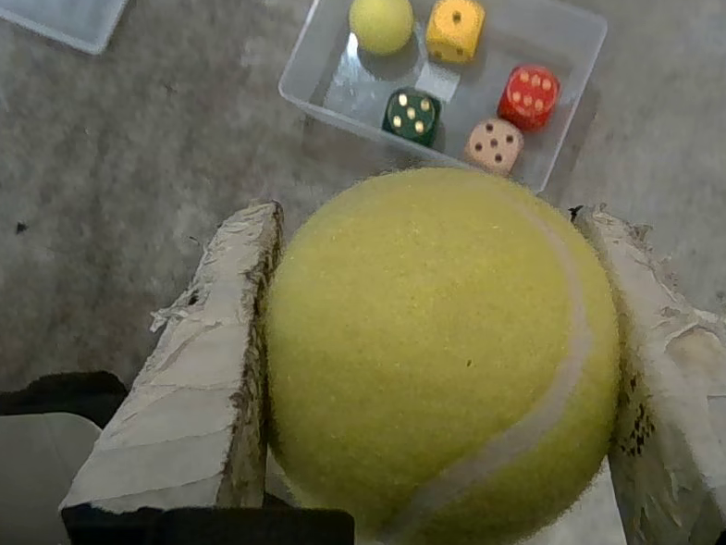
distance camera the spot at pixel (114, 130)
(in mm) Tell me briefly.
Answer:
650 millimetres or so.
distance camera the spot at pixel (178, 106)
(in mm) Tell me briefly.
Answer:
643 millimetres or so.
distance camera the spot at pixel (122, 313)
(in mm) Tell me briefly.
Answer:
638 millimetres or so.
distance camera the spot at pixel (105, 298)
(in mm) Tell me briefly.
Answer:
641 millimetres or so.
